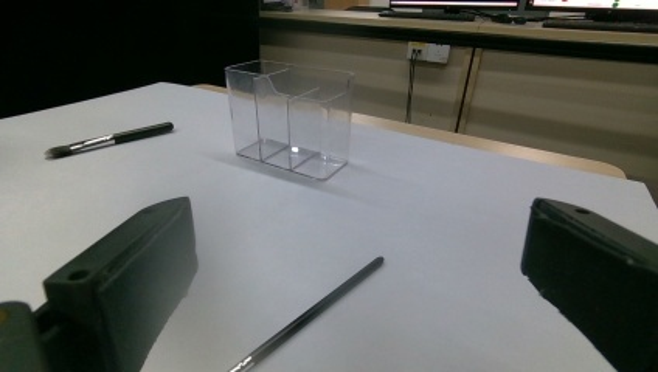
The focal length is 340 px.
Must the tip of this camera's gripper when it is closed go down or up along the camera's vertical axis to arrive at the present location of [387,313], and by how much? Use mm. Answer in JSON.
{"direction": "down", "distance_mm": 73}

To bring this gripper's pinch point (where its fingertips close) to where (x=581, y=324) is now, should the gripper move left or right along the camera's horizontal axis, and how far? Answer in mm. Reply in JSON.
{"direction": "right", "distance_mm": 46}

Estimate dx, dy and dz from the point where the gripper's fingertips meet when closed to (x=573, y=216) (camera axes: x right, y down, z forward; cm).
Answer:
(4.7, 0.1, -3.6)

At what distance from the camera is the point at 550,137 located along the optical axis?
52.77 inches

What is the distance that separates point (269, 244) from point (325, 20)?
48.45 inches

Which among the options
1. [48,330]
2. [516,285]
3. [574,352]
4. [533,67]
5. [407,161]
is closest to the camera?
[48,330]

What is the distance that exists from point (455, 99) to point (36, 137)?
4.624ft

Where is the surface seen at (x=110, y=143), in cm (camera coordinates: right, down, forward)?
(-27.0, -5.2, 41.6)

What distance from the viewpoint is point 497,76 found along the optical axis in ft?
4.40

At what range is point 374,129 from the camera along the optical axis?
483 mm

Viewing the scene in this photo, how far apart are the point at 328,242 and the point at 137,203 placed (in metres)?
0.18

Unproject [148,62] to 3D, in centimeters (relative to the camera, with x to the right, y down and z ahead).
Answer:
(-53.8, -36.6, 100.1)

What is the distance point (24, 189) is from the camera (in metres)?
0.32

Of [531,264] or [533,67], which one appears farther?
[533,67]

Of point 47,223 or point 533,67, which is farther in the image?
point 533,67

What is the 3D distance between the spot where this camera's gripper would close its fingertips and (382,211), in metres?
0.20

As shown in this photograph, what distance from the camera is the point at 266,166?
14.84 inches

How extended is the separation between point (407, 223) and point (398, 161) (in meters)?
0.12

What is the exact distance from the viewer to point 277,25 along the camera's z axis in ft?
4.60

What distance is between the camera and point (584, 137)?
4.216 feet

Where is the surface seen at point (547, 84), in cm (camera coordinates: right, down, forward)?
(83.3, -38.3, 127.3)

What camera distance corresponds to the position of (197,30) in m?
1.14

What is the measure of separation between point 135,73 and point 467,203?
3.319 ft

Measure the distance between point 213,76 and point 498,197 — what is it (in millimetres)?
1177

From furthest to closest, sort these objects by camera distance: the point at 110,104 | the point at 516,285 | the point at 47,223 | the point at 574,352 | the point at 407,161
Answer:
the point at 110,104 → the point at 407,161 → the point at 47,223 → the point at 516,285 → the point at 574,352

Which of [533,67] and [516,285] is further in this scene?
[533,67]

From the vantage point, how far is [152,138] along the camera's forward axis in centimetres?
43.9
